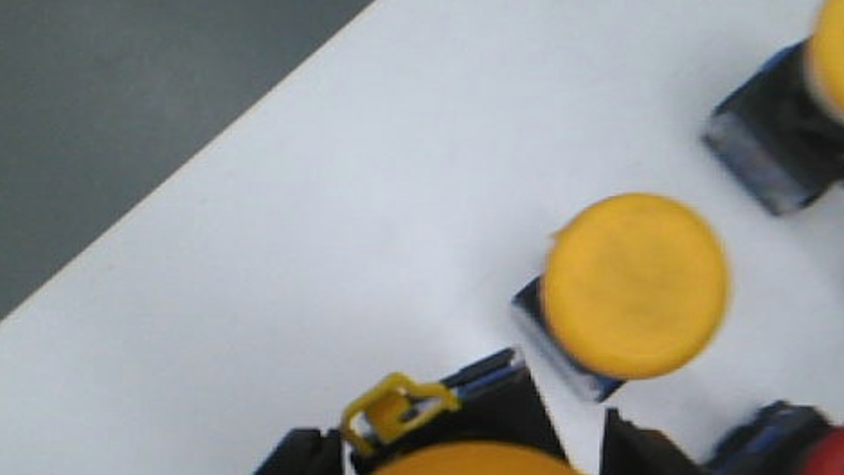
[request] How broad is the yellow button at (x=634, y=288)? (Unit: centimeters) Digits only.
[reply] 3.8
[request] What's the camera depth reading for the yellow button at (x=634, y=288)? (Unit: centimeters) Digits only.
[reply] 17.4
